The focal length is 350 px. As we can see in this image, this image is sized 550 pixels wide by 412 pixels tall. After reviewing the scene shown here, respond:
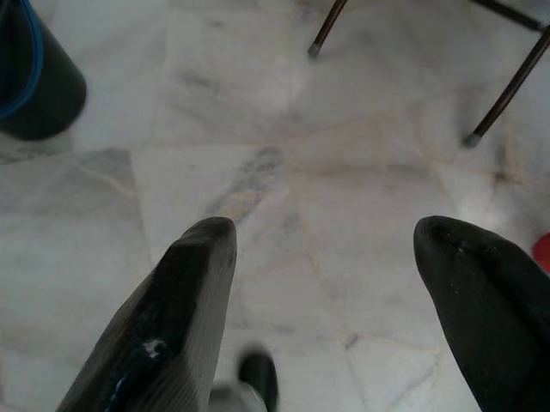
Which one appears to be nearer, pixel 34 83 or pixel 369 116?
pixel 34 83

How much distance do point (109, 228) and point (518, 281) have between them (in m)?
0.820

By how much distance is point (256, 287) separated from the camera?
73.1 centimetres

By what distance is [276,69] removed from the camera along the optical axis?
0.872m

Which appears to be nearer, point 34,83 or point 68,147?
point 34,83

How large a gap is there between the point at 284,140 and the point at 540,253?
2.023 ft

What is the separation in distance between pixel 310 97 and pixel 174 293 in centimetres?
85.1

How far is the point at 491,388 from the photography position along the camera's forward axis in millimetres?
66

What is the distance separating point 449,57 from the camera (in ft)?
2.930

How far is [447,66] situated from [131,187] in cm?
83.7

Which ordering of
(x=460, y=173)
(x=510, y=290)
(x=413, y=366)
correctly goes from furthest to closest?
(x=460, y=173) → (x=413, y=366) → (x=510, y=290)

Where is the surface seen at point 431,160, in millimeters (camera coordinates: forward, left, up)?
(828, -385, 95)

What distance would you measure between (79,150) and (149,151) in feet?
0.568

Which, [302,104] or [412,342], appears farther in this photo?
[302,104]

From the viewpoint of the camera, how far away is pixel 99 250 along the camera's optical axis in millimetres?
765

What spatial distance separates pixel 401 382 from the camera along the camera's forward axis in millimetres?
689

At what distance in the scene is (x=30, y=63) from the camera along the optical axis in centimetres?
66.7

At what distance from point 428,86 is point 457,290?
0.930 meters

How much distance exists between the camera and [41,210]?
2.654 ft

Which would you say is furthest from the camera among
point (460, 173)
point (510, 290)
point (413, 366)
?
point (460, 173)

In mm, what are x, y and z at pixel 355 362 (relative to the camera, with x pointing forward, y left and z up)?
(695, -170, -325)

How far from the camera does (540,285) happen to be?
0.206 ft

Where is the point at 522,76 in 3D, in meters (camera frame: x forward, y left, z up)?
(0.707, -0.517, 0.253)
